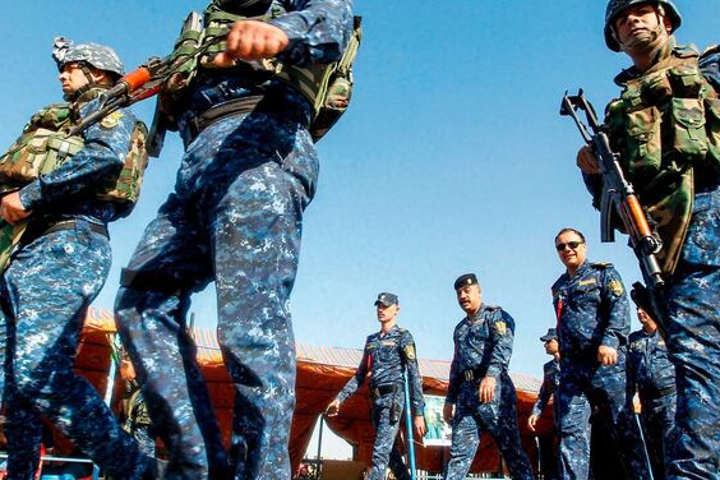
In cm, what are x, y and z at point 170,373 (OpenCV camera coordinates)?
(-58, 41, 217)

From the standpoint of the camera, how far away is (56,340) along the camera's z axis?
2887mm

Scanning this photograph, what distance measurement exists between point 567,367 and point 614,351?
41cm

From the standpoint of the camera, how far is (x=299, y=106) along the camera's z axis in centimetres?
221

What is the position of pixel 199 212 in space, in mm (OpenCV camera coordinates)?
(-493, -85, 2139)

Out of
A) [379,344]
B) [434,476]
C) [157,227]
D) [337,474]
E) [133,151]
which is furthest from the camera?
[434,476]

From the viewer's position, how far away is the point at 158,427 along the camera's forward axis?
2.13 meters

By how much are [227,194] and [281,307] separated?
0.36 meters

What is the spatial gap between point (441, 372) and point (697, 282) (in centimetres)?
1148

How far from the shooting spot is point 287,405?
1.93 metres

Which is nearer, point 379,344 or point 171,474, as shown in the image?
point 171,474

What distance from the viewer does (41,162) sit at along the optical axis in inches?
129

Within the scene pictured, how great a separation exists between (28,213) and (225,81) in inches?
54.0

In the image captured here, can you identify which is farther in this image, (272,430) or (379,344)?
(379,344)

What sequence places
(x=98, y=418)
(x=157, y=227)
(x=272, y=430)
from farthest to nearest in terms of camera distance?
(x=98, y=418), (x=157, y=227), (x=272, y=430)

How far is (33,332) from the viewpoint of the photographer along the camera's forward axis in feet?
9.34

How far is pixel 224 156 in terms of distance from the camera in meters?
2.06

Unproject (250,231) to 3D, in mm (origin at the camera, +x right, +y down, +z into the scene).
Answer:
(-313, -25, 1998)

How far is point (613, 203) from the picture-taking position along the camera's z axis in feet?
10.2

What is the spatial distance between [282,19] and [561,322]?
4415 mm

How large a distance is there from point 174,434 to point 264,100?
1049 millimetres

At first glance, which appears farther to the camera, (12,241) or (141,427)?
(141,427)

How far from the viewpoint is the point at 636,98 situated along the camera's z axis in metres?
3.08
